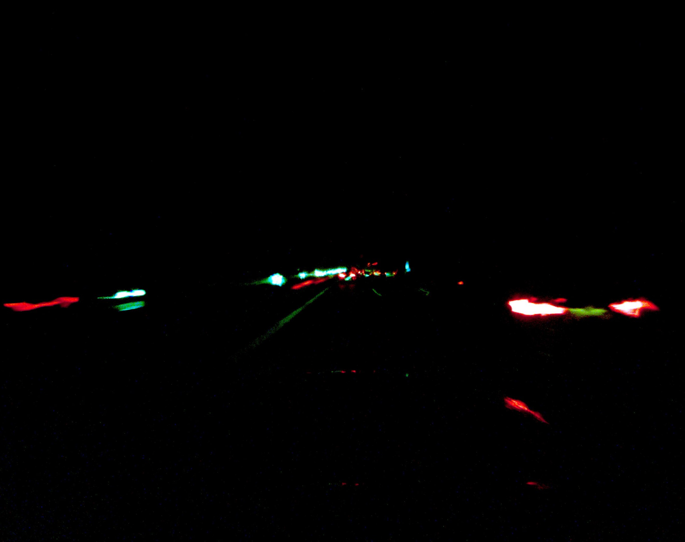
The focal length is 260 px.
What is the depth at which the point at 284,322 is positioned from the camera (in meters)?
7.85

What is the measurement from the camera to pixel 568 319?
2.56 metres

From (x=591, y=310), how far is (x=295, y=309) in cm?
896

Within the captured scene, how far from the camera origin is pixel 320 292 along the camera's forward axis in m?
18.6

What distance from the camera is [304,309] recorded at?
1068 cm

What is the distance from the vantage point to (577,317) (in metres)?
2.52

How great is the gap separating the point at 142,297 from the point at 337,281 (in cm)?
1919

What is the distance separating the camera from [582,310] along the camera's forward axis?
8.18ft

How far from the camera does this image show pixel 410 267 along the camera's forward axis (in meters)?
65.2

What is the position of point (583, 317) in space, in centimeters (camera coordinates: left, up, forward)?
(-227, -45, 246)

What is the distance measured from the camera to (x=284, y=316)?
8.49 meters

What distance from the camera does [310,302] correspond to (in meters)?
12.7

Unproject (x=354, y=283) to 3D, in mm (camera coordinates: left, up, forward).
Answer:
(-804, -1591, 29701)

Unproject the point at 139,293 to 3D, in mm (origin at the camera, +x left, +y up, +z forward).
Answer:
(19786, -2301, 24399)
